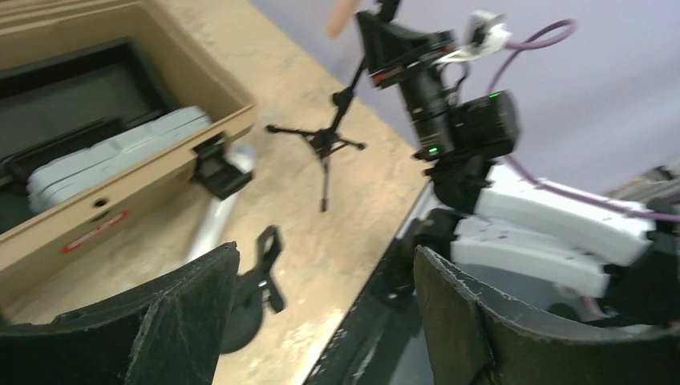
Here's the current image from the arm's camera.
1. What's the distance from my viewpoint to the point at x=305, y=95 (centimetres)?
74.6 centimeters.
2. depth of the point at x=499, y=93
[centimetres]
38.0 centimeters.
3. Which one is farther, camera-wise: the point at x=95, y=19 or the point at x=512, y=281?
The point at x=512, y=281.
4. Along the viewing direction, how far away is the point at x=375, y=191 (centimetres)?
71.1 centimeters.
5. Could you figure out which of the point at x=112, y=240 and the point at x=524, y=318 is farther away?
The point at x=112, y=240.
